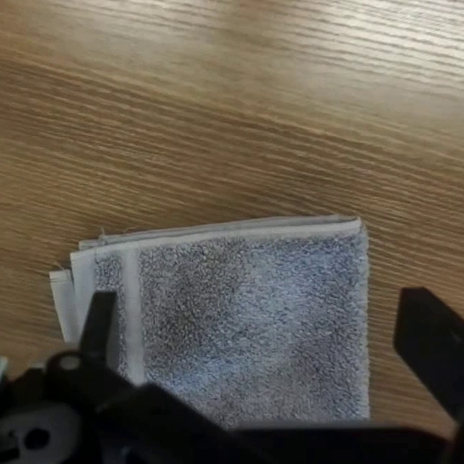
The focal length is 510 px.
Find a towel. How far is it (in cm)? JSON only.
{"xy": [242, 293], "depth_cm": 30.9}
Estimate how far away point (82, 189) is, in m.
0.318
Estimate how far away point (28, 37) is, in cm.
30.2
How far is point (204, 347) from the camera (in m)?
0.319
